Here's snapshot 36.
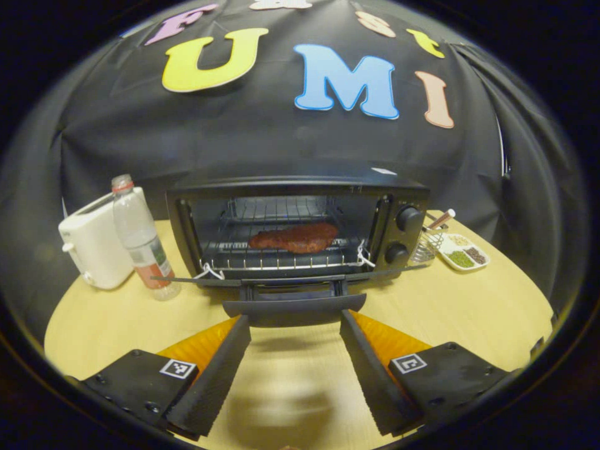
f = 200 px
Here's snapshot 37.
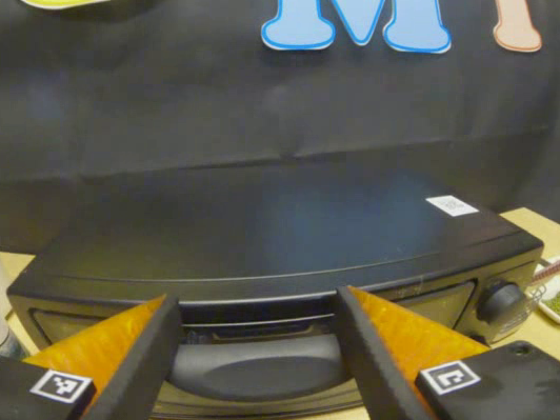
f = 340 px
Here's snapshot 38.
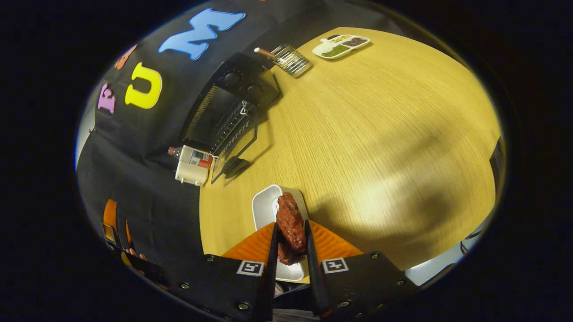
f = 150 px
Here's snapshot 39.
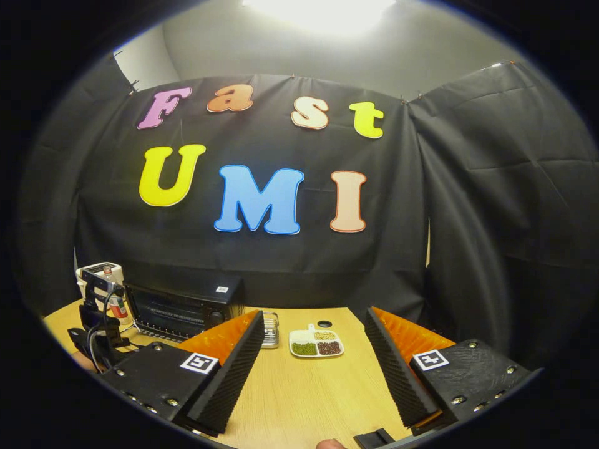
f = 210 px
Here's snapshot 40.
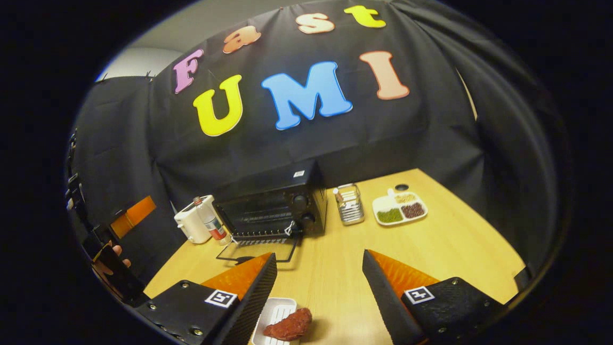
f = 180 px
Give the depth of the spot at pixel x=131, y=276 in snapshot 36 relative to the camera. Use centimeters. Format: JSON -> {"answer_cm": 28.5}
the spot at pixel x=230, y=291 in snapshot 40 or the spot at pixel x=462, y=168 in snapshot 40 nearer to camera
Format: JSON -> {"answer": "spot at pixel x=230, y=291 in snapshot 40"}
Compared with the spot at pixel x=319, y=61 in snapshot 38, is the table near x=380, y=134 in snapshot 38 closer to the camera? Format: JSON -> {"answer": true}
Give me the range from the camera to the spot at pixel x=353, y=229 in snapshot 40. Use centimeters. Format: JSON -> {"answer_cm": 44.6}
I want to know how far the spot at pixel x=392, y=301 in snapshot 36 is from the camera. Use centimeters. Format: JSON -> {"answer_cm": 27.5}
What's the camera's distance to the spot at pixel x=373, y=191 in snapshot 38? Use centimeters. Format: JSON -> {"answer_cm": 13.2}
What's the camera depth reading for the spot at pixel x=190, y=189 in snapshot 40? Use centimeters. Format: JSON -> {"answer_cm": 86.2}
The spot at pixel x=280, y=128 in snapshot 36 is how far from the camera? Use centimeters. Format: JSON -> {"answer_cm": 52.4}
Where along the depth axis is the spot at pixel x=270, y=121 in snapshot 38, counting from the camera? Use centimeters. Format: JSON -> {"answer_cm": 32.9}
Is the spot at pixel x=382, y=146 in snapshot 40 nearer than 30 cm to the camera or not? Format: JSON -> {"answer": false}
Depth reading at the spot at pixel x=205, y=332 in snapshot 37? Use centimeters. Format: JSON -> {"answer_cm": 16.2}
